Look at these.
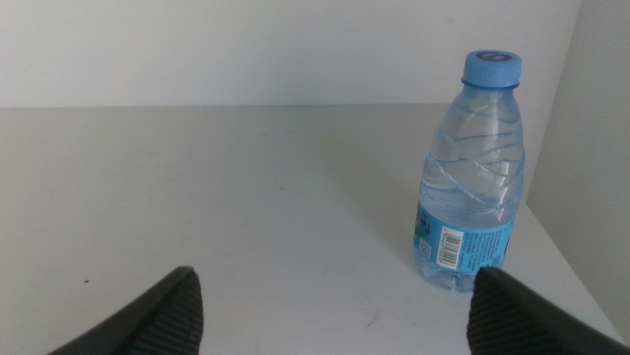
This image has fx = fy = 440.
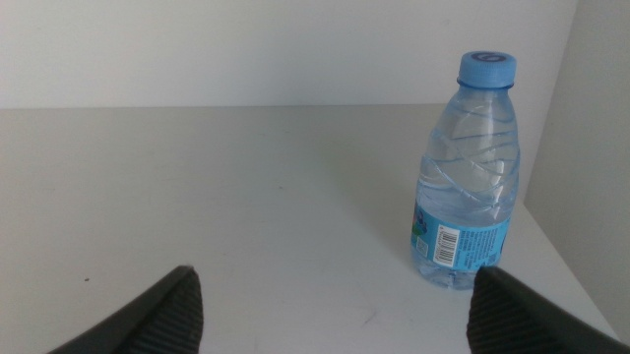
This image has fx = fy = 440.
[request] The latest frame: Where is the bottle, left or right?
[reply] right
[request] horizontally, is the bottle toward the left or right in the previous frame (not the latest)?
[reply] right
